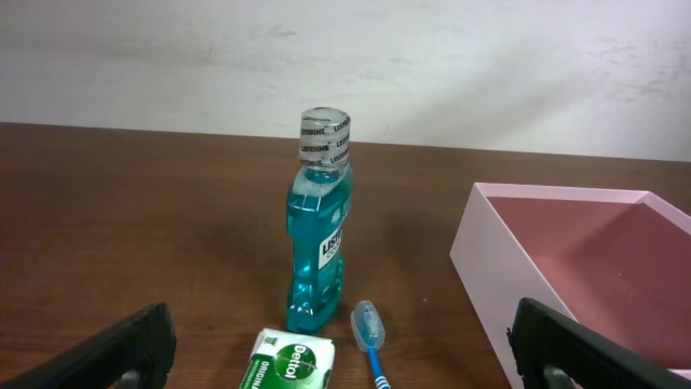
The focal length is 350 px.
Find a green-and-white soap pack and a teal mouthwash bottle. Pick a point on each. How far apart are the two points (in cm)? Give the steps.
Green-and-white soap pack: at (292, 360), depth ≈ 22.9 cm
Teal mouthwash bottle: at (322, 184), depth ≈ 22.4 cm
Offset across the image ≈ 11.7 cm
Depth offset = 22.9 - 22.4 = 0.5 cm
Straight-line distance = sqrt(offset across the image^2 + depth offset^2) = sqrt(11.7^2 + 0.5^2) = 11.7 cm
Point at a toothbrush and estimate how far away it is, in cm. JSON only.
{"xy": [365, 322], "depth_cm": 27.6}
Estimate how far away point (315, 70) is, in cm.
56.5
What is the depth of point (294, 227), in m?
0.23
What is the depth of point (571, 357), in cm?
7.2
